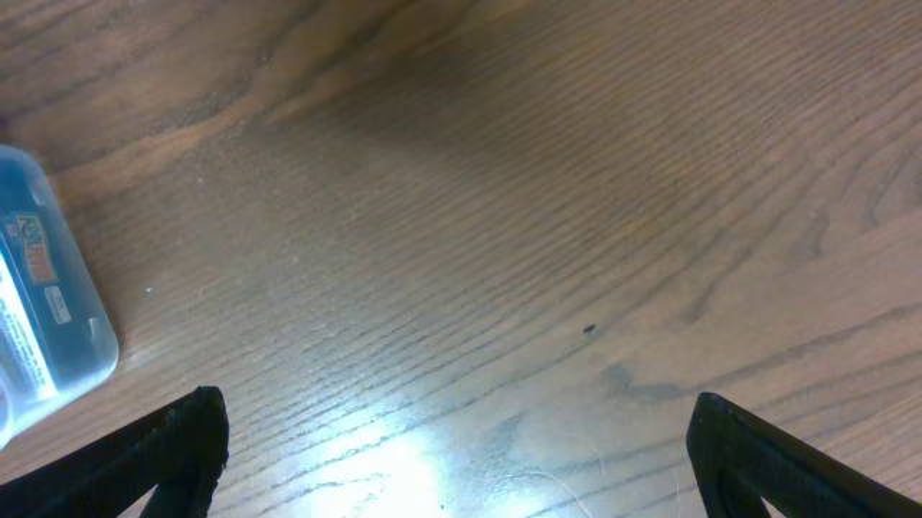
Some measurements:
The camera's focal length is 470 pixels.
The container located at 59,344 — how far ahead of the fingertips along the approach axis in mm?
82
Quick one: is the container located at 59,344 leftward of the tool tip?
Yes
